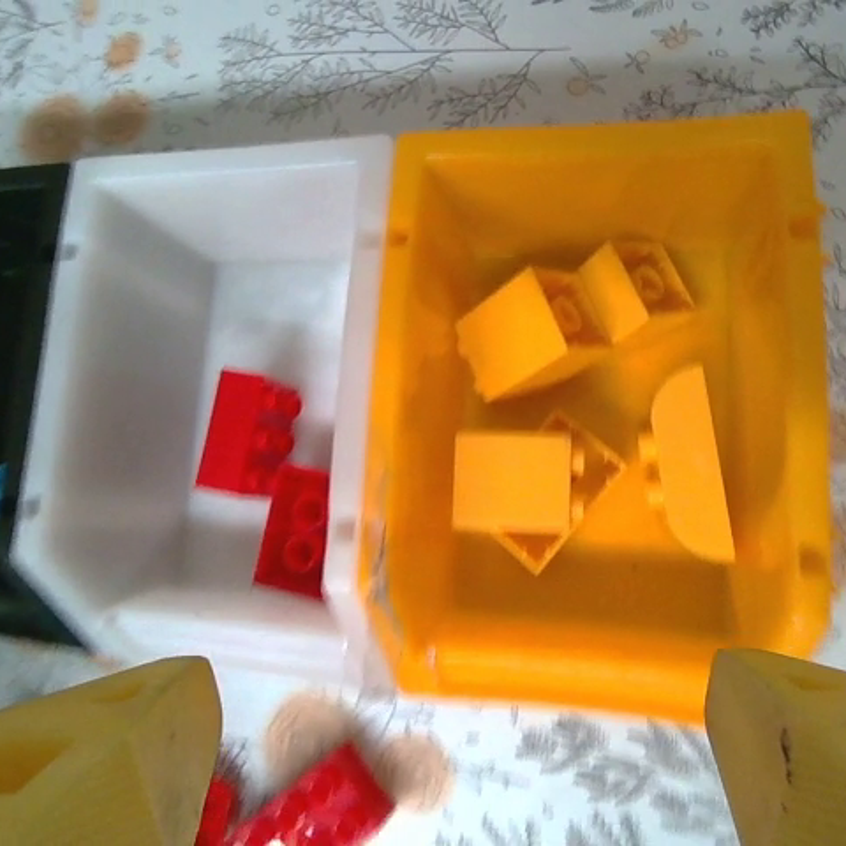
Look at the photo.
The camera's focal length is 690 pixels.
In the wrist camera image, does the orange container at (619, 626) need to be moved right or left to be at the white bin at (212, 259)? left
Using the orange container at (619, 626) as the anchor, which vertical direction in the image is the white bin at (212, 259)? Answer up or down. up
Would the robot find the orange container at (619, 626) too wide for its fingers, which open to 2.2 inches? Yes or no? yes
